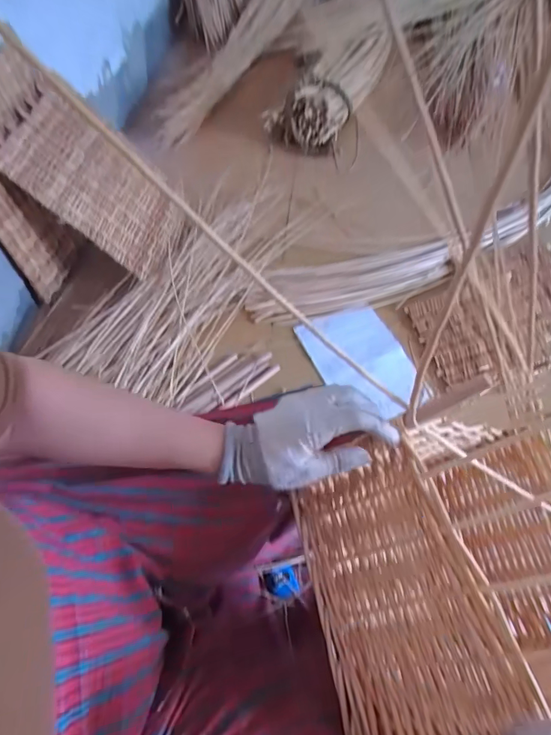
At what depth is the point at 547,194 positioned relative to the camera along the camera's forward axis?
126.4 cm

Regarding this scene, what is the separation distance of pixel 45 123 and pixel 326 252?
75.1 cm

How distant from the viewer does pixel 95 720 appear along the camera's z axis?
32.4 centimetres

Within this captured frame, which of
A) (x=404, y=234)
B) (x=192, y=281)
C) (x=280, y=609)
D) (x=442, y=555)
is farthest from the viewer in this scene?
(x=404, y=234)

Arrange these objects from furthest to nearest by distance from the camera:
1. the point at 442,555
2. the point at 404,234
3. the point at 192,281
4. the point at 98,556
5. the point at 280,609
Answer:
the point at 404,234
the point at 192,281
the point at 280,609
the point at 98,556
the point at 442,555

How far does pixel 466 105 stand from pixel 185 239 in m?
1.19

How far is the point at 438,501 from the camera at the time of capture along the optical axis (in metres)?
0.39

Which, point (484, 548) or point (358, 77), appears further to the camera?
point (358, 77)

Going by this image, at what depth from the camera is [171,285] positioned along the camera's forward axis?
1013 mm

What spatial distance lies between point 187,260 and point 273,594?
77.0 centimetres

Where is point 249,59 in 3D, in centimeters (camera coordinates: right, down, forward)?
(-9.3, -110.3, 146.1)

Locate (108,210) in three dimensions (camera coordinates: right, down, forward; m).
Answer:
(-0.390, -0.367, 0.968)

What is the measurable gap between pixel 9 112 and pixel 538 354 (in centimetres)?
126.6

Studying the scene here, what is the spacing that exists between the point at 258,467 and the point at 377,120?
1.44 metres

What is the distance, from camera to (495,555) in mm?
594

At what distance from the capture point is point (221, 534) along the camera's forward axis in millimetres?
483

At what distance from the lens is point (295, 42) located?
57.38 inches

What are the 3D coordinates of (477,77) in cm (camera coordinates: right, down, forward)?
(76.7, -110.2, 154.0)

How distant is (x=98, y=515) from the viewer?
0.45 m

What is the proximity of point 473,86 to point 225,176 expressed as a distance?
1.04 meters

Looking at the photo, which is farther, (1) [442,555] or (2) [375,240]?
(2) [375,240]

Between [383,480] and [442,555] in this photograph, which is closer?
[442,555]

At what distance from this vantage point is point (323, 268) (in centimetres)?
112.3
